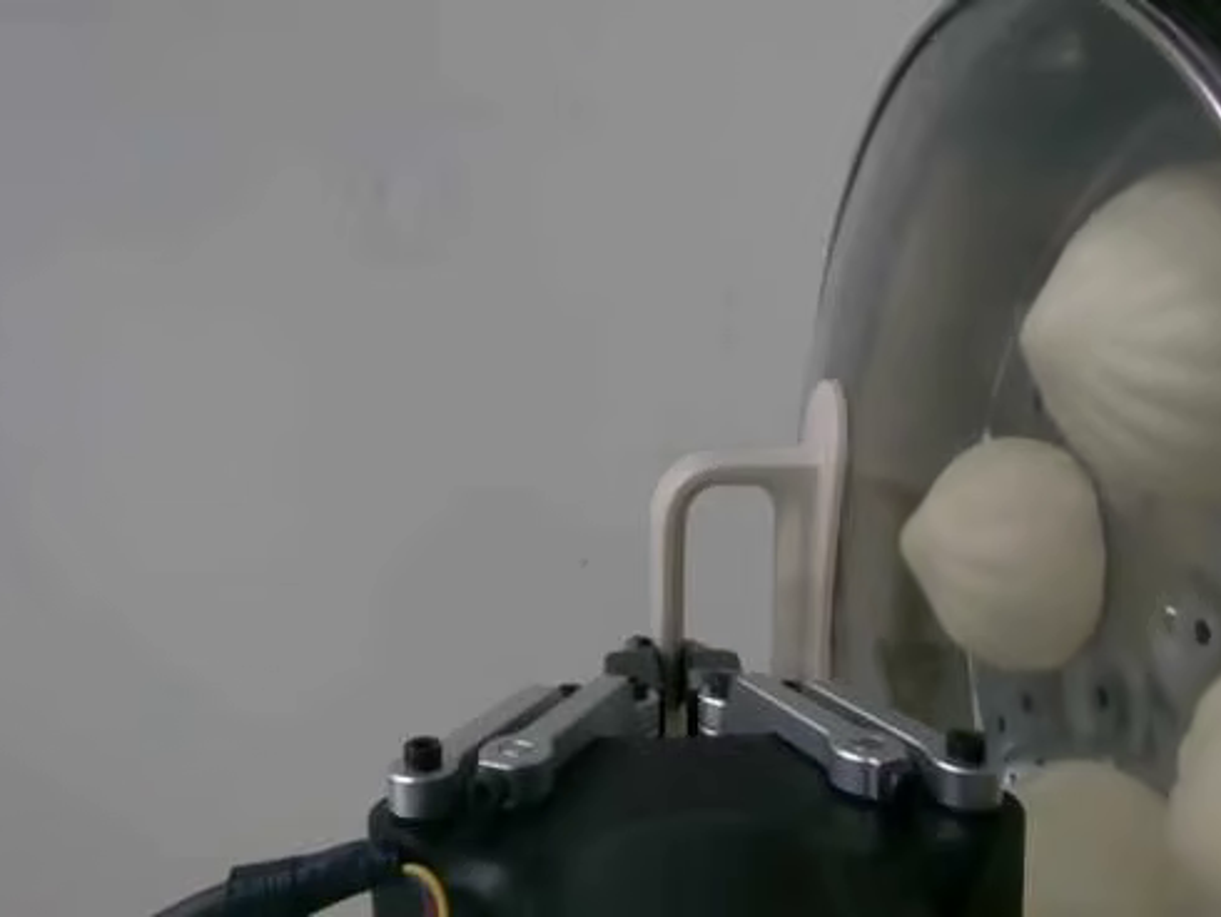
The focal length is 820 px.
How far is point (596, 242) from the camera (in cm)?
49.5
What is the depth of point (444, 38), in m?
0.474
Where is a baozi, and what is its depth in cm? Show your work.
Location: (1007, 551)
Opposite edges: (940, 475), (1093, 628)
Size in the image = √((1093 - 940)² + (628 - 475)²) = 216 px
True size ≈ 6.8 cm
Distance = focal length × true size / size in the image = 820 × 6.8 / 216 = 25.8 cm
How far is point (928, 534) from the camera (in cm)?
27.9
